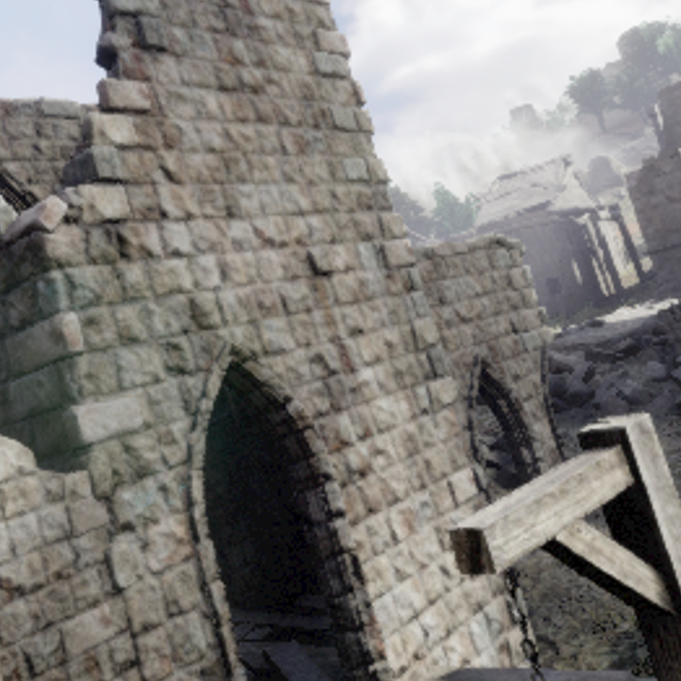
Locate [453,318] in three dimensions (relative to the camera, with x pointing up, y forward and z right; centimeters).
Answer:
(48, 1490, 194)

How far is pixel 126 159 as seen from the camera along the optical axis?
28.2 feet

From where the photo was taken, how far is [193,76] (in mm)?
9659

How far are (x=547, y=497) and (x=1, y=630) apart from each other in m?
4.78

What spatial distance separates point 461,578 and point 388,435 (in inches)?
81.3

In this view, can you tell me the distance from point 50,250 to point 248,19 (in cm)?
489

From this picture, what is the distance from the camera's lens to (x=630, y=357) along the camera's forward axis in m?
23.3

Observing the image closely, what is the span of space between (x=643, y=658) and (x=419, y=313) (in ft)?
18.0

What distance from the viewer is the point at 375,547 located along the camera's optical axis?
33.4 feet

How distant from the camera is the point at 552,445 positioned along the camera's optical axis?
53.7 ft

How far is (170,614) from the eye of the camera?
25.8 ft

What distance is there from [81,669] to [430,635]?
4682 mm

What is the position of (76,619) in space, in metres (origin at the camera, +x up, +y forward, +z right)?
(-2.24, 7.20, -2.21)

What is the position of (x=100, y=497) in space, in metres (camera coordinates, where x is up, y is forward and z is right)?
(-1.33, 7.53, -2.15)

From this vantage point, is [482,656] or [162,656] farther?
[482,656]

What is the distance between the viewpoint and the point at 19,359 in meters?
8.11

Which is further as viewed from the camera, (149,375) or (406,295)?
(406,295)

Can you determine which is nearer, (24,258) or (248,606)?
(24,258)

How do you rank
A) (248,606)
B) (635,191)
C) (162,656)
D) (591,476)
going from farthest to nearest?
(635,191)
(248,606)
(162,656)
(591,476)

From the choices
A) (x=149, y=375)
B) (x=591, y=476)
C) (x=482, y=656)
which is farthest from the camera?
(x=482, y=656)

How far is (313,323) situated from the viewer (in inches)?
404

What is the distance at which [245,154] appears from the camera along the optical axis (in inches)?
395

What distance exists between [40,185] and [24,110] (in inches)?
57.2
